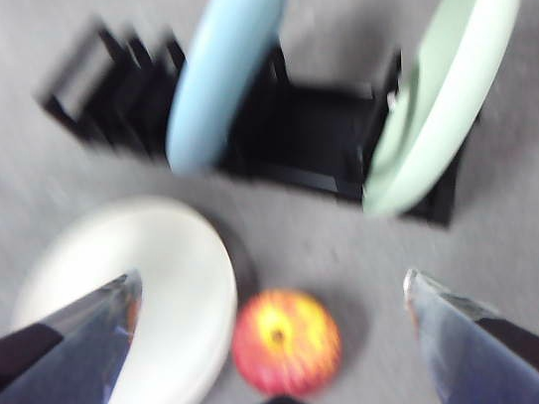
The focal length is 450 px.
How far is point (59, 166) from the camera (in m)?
0.505
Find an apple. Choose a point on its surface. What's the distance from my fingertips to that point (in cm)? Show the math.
Where the fingertips would meet: at (275, 282), depth: about 13.4 cm
Apple: at (284, 342), depth: about 28.4 cm
Ahead = object depth - fingertip depth = 28.4 - 13.4 = 15.0 cm
Right of the fingertips: about 0.5 cm
Down from the fingertips: about 6.7 cm
Total distance = sqrt(ahead^2 + right^2 + down^2) = sqrt(15.0^2 + 0.5^2 + 6.7^2) = 16.4 cm
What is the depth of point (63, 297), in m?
0.407
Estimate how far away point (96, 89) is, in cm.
44.1
